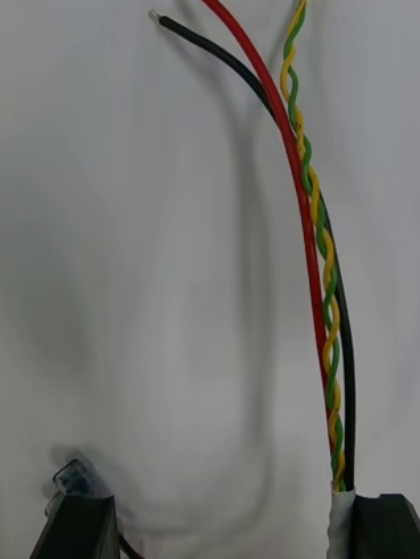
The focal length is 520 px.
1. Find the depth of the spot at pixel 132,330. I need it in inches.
4.8 inches
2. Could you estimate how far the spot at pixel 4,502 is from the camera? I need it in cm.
13.9 centimetres
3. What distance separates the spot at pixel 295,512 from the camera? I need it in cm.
14.7 centimetres
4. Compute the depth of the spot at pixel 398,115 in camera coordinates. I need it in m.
0.108 metres
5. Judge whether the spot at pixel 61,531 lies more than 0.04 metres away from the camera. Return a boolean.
true
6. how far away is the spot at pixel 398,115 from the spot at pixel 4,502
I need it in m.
0.135 metres
